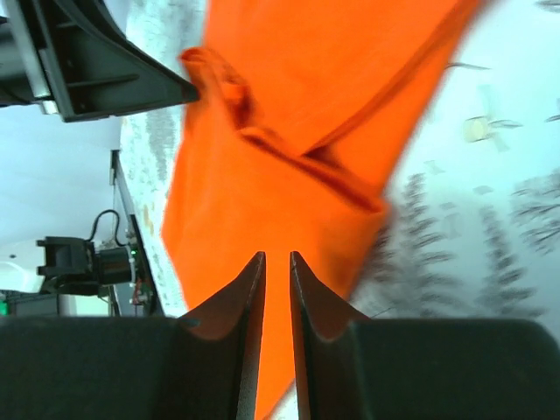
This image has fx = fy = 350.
<question>If I'm looking through this camera, how far away is point (385, 77) in inches?</question>
<answer>5.2</answer>
<question>Point (538, 64) — depth in inches?</question>
<answer>3.8</answer>
<question>How far does point (190, 150) sit from point (494, 290) in inches?</question>
<answer>10.3</answer>
